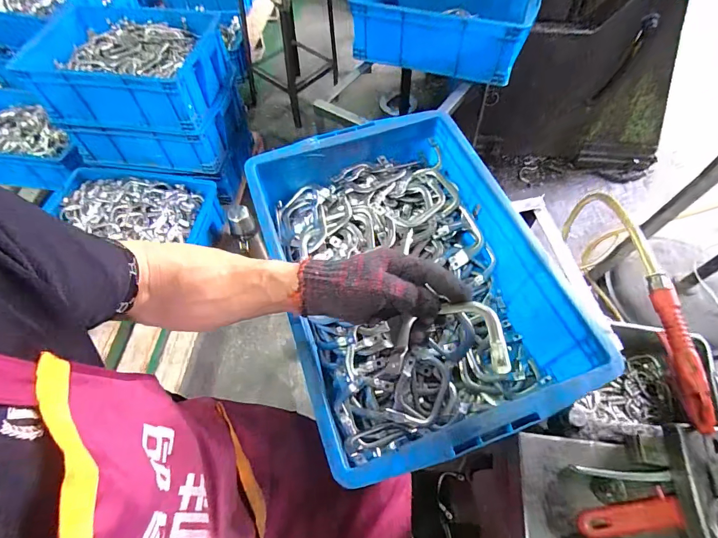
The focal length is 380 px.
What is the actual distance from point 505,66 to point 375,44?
1.215ft

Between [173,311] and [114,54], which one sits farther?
[114,54]

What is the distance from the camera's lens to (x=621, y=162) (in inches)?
61.55

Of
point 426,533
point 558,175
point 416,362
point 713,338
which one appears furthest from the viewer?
point 558,175

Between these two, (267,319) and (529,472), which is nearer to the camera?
(529,472)

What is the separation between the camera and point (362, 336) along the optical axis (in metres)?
0.570

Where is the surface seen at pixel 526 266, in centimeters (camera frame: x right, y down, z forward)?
(23.6, -0.4, 53.7)

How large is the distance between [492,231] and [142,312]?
48.2 centimetres

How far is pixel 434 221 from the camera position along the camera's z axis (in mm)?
591

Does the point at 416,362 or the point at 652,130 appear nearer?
the point at 416,362

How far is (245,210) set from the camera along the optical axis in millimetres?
1256

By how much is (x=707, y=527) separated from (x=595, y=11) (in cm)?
140.0

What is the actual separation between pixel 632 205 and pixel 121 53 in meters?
1.973

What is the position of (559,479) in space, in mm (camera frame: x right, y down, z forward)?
(193, 203, 366)

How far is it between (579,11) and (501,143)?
482 millimetres

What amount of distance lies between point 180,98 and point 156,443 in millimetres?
974

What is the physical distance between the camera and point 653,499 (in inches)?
13.71

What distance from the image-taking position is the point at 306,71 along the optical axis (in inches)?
77.91

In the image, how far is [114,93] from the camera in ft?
3.444

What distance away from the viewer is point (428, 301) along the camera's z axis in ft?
1.224

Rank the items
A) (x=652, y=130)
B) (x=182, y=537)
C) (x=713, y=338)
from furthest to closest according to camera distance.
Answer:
(x=652, y=130)
(x=713, y=338)
(x=182, y=537)

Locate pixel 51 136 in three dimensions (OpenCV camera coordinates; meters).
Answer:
(-1.131, -0.487, 1.402)

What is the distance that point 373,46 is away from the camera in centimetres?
110.2
